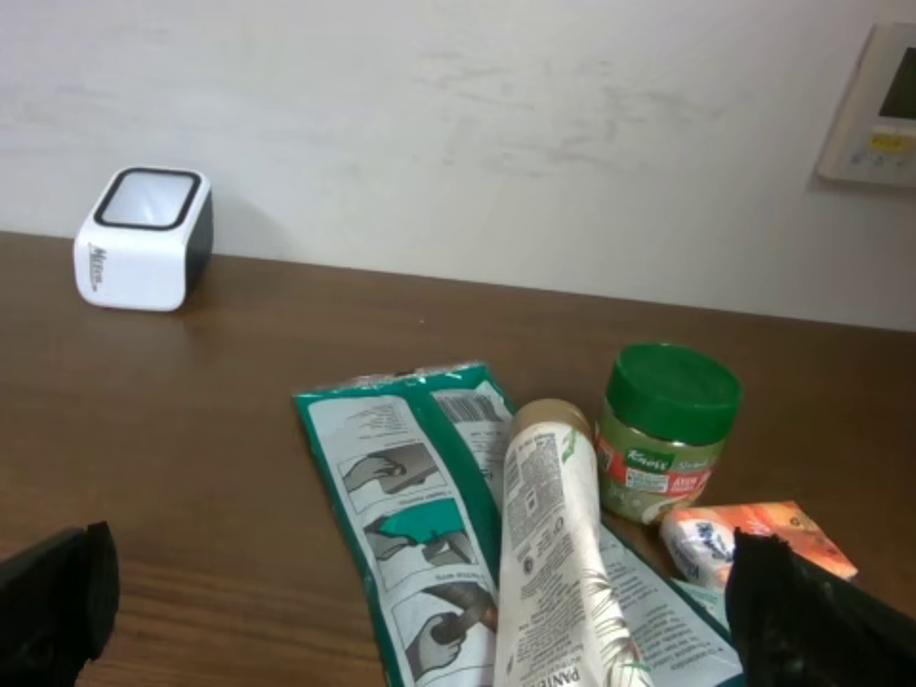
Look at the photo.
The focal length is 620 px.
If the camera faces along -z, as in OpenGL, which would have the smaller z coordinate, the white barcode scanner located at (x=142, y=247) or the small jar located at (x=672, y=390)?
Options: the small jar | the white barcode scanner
the white barcode scanner
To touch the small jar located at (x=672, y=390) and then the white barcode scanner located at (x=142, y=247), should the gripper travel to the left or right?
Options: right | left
left
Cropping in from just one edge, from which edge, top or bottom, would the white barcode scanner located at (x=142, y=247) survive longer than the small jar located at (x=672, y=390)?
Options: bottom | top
bottom
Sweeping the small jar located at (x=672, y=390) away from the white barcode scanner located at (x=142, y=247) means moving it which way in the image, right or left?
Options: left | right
right
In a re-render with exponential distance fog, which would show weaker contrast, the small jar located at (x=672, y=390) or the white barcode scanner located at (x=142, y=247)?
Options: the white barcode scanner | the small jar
the white barcode scanner
